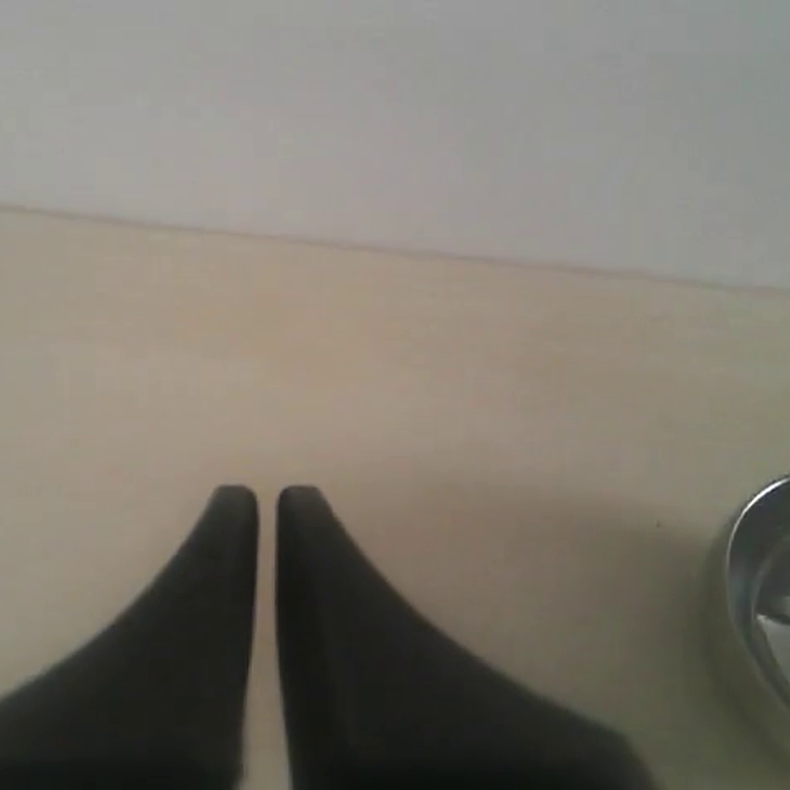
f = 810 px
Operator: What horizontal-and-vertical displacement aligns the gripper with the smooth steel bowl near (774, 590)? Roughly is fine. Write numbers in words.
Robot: right by twenty-one centimetres / down by fifteen centimetres
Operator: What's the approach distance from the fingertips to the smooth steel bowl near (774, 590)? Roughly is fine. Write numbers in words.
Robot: nineteen centimetres
